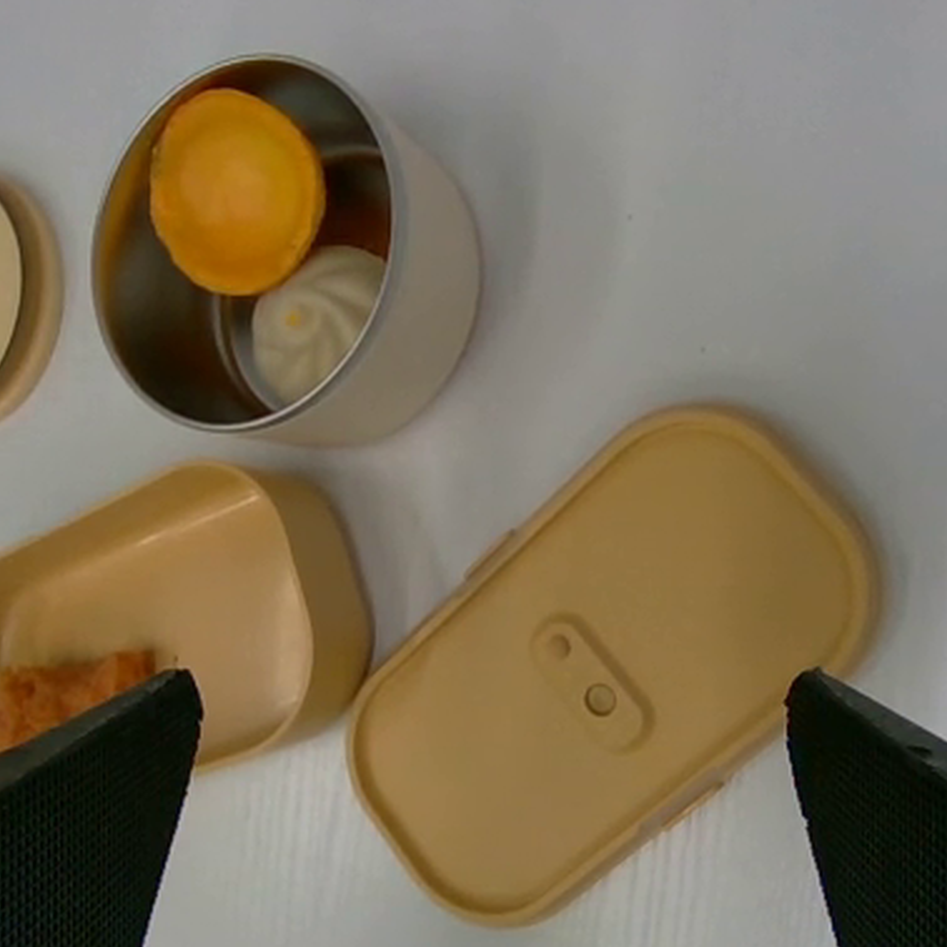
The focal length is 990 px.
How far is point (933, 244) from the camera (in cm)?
27.7
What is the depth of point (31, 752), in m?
0.11
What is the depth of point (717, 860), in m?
0.30
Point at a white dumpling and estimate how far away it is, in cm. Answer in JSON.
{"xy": [319, 326], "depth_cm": 31.0}
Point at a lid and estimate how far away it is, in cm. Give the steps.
Pixel: (612, 660)
Opposite edges: (398, 854), (818, 477)
Apparent size = sqrt((818 - 398)^2 + (854 - 477)^2) = 564 px
Physical size ≈ 18.5 cm
Distance from the camera = focal length * physical size / apparent size = 990 * 18.5 / 564 = 32.5 cm
